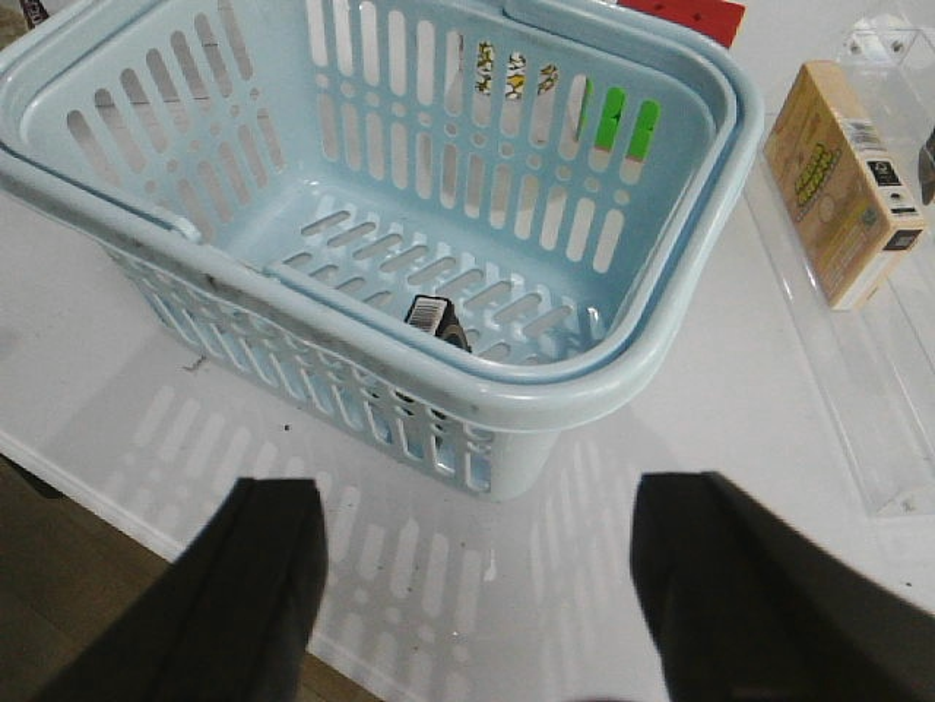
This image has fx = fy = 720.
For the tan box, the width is 0.084 meters.
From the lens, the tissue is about 0.400 meters away.
